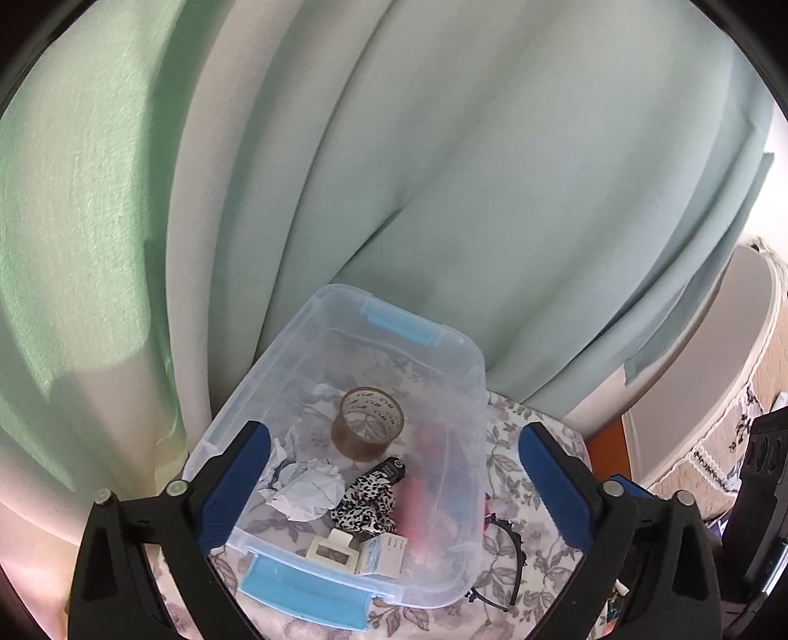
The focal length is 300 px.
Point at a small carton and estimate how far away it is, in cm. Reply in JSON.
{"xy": [381, 554], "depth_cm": 22.8}
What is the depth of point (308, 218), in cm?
32.4
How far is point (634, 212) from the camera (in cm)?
27.0
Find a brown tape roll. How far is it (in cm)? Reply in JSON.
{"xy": [370, 418], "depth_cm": 43.4}
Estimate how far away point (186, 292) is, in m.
0.203
